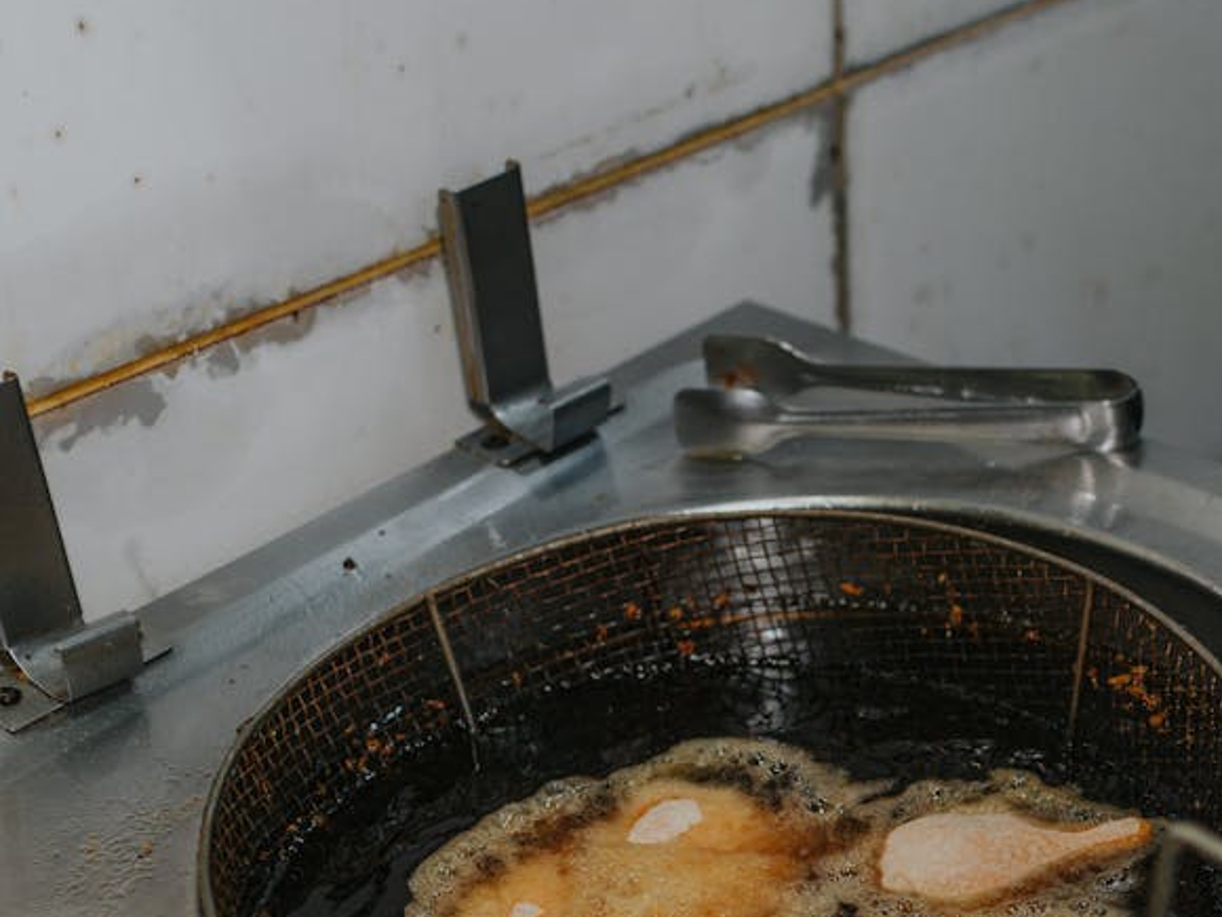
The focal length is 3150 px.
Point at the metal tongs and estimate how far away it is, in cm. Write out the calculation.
Pixel: (894, 403)
Opposite edges: (677, 395), (1140, 410)
Size in pixels = sqrt((1140 - 677)**2 + (410 - 395)**2) = 463 px
Actual size ~ 19.8 cm
Depth = focal length * actual size / size in pixels = 3150 * 19.8 / 463 = 134.7 cm
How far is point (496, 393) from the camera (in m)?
1.348
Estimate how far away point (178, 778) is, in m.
1.176
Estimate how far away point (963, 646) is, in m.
1.293
